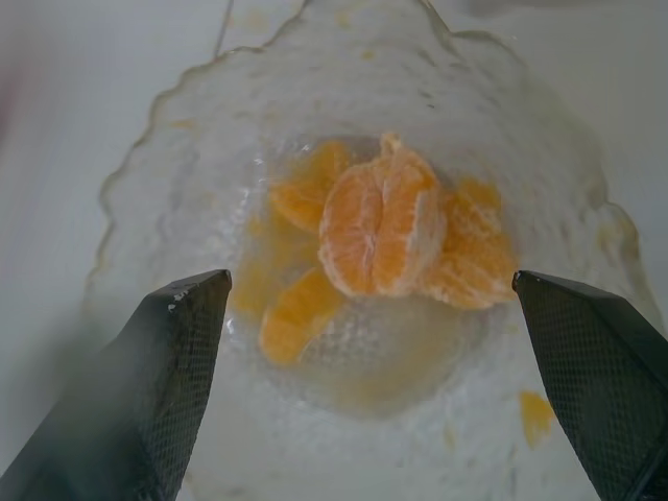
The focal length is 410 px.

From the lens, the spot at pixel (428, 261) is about 15 centimeters away.
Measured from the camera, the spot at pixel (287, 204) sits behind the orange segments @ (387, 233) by 3 centimeters.
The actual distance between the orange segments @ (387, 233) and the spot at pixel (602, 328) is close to 9 centimeters.
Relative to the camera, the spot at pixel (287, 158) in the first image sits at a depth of 19 centimeters.
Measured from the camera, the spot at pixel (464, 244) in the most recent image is 16 centimeters away.
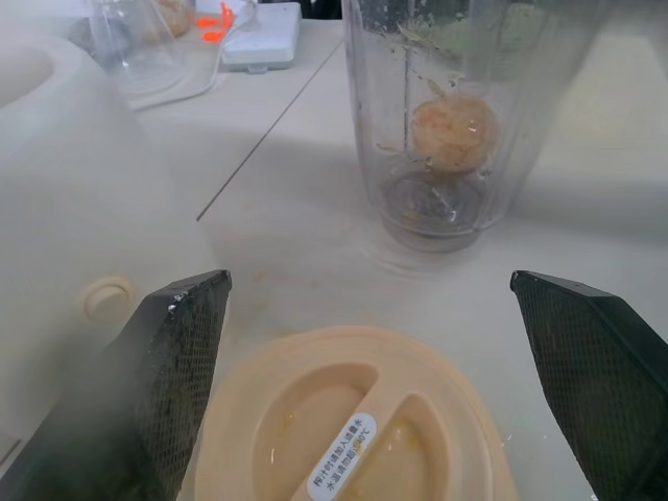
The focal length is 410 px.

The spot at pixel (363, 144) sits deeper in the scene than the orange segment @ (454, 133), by 3 centimeters.
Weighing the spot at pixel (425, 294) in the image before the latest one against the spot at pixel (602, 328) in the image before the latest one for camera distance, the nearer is the spot at pixel (602, 328) in the image before the latest one.
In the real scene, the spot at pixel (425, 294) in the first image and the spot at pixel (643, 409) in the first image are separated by 10 centimeters, point to point.
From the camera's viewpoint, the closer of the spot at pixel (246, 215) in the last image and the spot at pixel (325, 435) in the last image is the spot at pixel (325, 435) in the last image.
